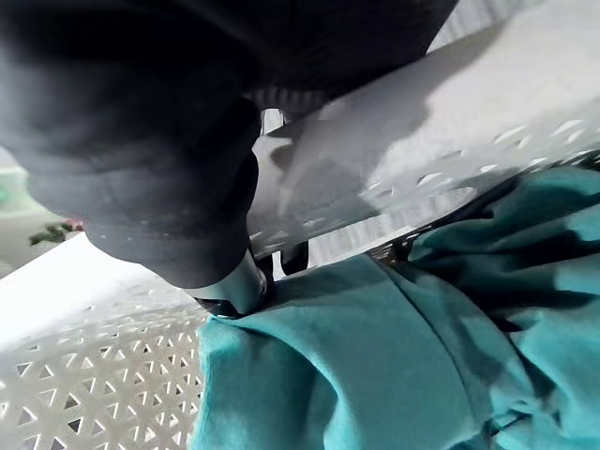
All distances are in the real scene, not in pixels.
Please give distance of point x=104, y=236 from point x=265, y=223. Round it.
0.04 metres
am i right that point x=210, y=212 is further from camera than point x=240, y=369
No
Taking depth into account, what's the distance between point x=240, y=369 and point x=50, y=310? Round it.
0.07 metres
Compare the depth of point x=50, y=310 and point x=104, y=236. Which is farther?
Point x=50, y=310
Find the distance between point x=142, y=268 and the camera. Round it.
0.08 metres
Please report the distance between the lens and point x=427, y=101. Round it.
0.07 metres
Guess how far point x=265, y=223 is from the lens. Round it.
0.09 metres
